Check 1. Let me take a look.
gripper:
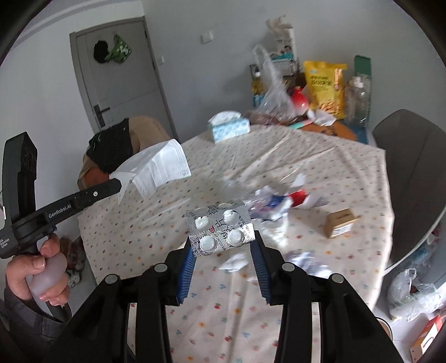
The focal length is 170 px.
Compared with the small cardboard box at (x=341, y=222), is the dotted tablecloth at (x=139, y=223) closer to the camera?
no
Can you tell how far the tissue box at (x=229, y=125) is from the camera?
about 56.8 cm
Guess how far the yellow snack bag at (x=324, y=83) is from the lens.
about 54.8 cm
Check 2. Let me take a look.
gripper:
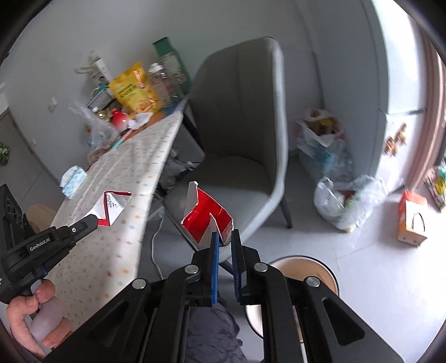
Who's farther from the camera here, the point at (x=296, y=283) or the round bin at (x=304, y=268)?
the round bin at (x=304, y=268)
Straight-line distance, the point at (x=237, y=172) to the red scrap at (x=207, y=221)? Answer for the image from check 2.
about 55.7 cm
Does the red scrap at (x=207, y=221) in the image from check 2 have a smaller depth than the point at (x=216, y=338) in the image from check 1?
yes
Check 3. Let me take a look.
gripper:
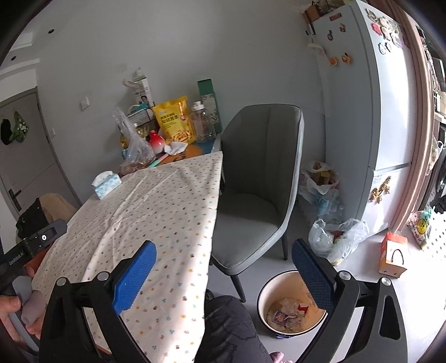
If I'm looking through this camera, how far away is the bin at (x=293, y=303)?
about 59.4 cm
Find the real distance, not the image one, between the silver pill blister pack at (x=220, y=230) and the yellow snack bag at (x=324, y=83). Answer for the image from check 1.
about 81.2 cm
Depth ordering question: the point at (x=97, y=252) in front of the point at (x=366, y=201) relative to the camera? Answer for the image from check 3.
yes
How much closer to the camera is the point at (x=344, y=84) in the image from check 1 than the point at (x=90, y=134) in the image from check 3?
61.3 cm
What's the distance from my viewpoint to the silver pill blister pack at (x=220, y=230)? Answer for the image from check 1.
about 9.9 cm
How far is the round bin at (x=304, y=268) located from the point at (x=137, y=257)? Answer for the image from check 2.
about 43.6 cm
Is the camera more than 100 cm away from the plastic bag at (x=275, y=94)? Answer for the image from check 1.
no
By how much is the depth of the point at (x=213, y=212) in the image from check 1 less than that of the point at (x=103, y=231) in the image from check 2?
14.0 cm
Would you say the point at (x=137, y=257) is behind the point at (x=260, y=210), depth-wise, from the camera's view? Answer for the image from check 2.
no
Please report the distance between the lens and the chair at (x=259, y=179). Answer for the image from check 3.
about 85.3 cm
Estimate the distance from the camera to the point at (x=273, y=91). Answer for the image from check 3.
about 92.1 cm
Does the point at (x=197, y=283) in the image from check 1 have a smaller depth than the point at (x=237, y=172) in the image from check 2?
yes
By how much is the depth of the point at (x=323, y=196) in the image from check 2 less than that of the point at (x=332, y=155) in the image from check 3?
31.4 cm
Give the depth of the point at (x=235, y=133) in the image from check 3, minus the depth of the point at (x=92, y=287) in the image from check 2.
66.9 cm
